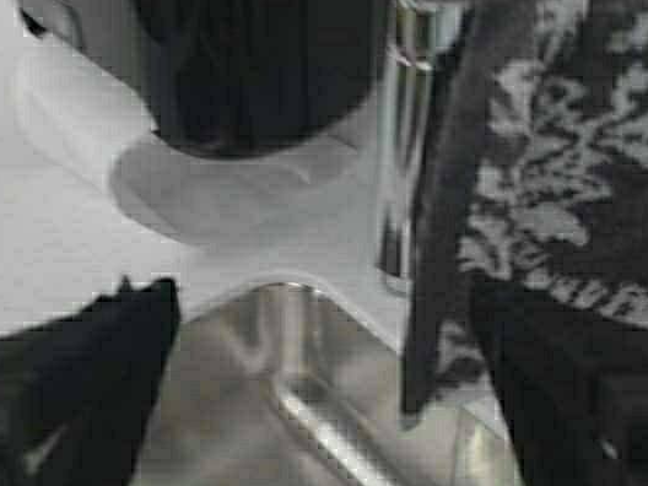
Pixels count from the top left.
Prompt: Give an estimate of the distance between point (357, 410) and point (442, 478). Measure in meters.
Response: Approx. 0.10 m

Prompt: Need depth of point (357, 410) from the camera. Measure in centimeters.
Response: Approx. 52 cm

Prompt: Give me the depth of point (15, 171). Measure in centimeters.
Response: Approx. 62 cm

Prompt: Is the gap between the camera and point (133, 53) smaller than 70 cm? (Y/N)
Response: Y

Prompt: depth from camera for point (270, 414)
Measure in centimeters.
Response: Approx. 54 cm

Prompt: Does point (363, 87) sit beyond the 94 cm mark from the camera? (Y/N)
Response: N

